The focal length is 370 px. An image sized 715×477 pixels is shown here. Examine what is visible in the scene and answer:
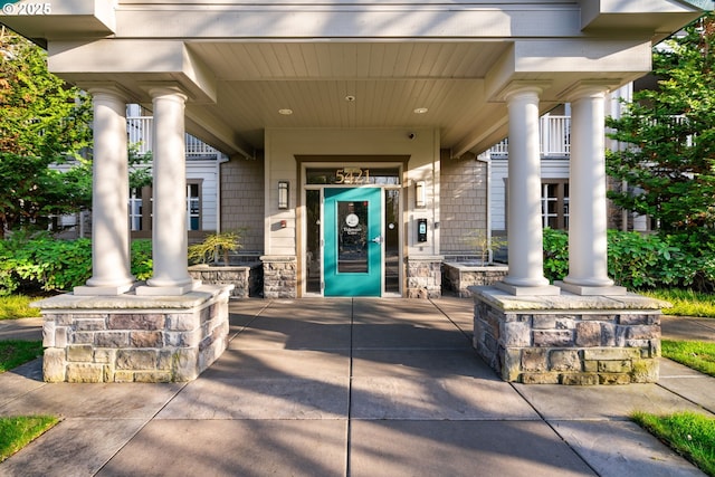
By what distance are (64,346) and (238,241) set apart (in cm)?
444

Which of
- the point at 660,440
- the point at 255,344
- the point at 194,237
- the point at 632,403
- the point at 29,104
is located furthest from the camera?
the point at 194,237

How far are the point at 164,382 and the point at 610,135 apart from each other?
776 cm

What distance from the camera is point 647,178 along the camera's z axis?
259 inches

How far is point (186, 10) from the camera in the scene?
9.89 ft

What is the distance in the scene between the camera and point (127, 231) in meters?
3.42

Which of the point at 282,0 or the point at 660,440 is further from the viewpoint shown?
the point at 282,0

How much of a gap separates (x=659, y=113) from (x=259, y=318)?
7.50 m

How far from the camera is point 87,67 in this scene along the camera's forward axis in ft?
9.90

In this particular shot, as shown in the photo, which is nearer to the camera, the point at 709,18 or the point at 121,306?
the point at 121,306

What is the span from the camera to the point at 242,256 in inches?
287

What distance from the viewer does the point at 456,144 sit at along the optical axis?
7156 millimetres

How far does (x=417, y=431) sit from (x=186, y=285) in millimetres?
2299

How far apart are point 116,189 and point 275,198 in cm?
316

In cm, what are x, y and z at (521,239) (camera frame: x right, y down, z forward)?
(144, 1, 323)

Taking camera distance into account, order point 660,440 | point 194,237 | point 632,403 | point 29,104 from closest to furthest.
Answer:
point 660,440
point 632,403
point 29,104
point 194,237

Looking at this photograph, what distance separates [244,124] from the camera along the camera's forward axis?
5.97m

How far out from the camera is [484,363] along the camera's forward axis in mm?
3355

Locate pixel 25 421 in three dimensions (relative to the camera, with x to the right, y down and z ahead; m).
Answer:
(-2.11, 1.16, 2.32)

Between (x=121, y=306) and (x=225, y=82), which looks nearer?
(x=121, y=306)

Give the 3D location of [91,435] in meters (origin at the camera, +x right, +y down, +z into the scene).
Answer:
(-1.62, 1.19, 2.23)

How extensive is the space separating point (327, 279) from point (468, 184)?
139 inches

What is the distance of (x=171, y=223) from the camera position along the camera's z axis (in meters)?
3.23
